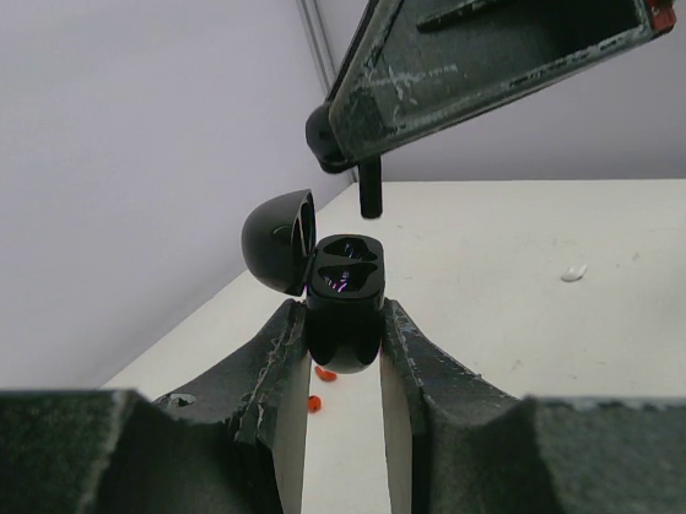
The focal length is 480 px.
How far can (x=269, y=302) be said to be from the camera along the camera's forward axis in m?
0.673

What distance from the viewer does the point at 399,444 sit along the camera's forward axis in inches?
3.37

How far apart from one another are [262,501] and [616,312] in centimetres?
48.8

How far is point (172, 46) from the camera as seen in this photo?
67.6cm

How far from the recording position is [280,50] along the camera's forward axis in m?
0.835

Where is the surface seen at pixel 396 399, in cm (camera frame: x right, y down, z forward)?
(1.0, 2.7, 9.2)

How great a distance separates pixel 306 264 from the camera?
5.04 inches

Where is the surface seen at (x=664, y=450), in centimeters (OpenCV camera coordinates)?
(2.1, 1.3, 3.2)

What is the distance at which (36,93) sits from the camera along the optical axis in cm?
54.9

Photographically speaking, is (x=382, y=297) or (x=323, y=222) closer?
(x=382, y=297)

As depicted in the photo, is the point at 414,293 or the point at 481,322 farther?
the point at 414,293

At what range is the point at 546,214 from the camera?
66.7cm

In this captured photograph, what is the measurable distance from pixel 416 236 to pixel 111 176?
42.9 cm

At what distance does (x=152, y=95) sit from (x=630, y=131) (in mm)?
683

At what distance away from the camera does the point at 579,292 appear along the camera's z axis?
0.509 meters

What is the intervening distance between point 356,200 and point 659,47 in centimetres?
51.1

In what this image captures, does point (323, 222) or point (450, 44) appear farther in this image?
point (323, 222)

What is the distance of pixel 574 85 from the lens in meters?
0.700

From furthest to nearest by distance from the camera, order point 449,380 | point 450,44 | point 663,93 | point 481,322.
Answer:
point 663,93
point 481,322
point 450,44
point 449,380

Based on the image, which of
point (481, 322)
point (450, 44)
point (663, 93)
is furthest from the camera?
point (663, 93)

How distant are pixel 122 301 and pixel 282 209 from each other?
0.597 m

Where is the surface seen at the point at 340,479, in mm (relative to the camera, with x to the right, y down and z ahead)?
(-2, 184, 398)

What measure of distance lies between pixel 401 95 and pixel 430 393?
0.236 feet
